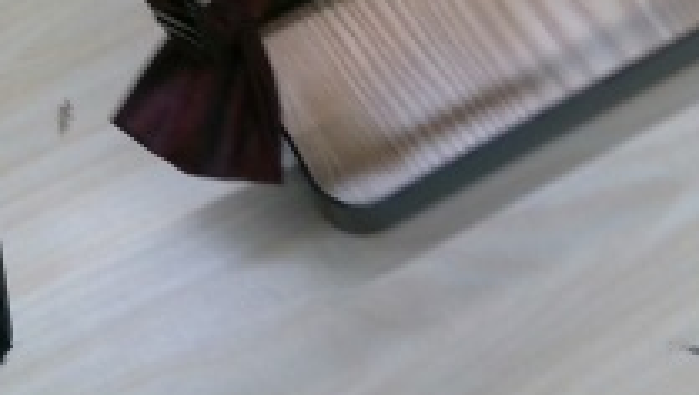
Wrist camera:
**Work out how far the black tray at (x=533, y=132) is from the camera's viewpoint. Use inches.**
9.9 inches

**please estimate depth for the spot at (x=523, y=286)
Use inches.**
9.9 inches

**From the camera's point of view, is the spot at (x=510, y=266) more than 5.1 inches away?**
Yes

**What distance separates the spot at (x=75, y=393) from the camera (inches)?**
9.8 inches

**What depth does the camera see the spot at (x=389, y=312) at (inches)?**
9.9 inches

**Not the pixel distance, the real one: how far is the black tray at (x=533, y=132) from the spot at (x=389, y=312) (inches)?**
3.1 inches

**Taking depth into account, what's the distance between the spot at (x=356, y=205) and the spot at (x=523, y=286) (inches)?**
2.6 inches

